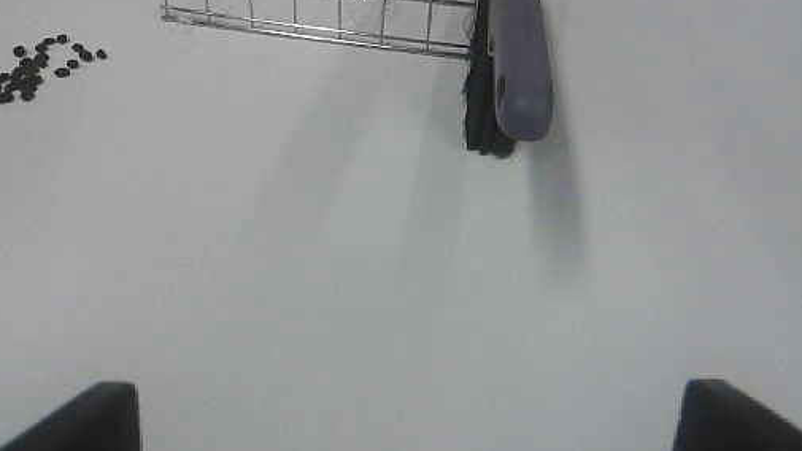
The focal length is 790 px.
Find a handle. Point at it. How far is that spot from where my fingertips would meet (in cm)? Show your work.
Where the fingertips would meet: at (408, 436), depth ≈ 12.0 cm
Handle: at (524, 94), depth ≈ 38.2 cm
Ahead = object depth - fingertip depth = 38.2 - 12.0 = 26.2 cm
Right of the fingertips ≈ 5.6 cm
Down from the fingertips ≈ -9.6 cm
Total distance = √(ahead² + right² + down²) = √(26.2² + 5.6² + (-9.6)²) = 28.5 cm
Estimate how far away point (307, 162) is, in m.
0.542
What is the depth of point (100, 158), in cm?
53.4
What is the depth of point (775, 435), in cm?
9.9
